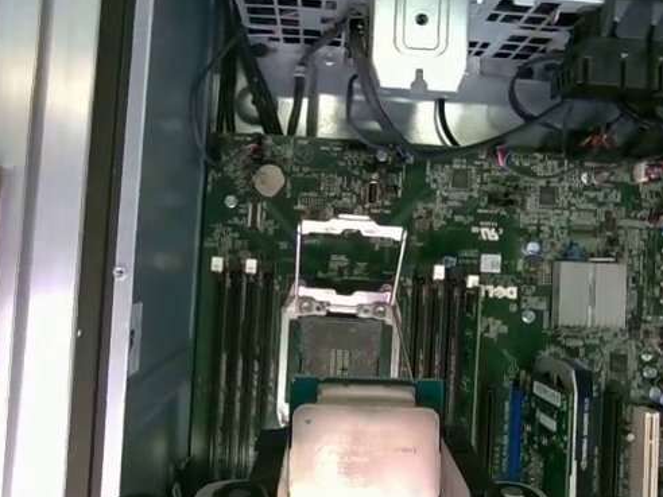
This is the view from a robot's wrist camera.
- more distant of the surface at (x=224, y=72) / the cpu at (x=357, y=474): surface at (x=224, y=72)
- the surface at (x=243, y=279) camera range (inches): 13.2
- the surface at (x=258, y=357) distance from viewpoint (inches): 13.3
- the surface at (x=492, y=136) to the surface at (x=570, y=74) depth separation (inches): 3.1
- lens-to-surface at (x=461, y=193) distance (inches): 13.6
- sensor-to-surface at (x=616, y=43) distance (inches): 10.7
